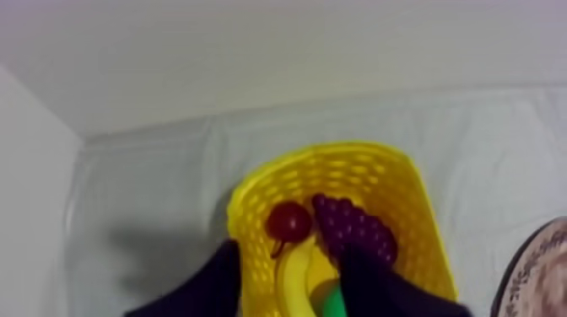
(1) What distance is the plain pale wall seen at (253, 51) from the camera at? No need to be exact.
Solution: Around 39 cm.
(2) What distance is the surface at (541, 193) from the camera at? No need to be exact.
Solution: Around 38 cm.
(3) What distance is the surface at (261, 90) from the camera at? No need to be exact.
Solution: Around 45 cm.
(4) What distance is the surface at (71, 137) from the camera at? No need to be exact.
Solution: Around 48 cm.
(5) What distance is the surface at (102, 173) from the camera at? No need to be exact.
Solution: Around 48 cm.
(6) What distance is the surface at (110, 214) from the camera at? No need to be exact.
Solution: Around 45 cm.
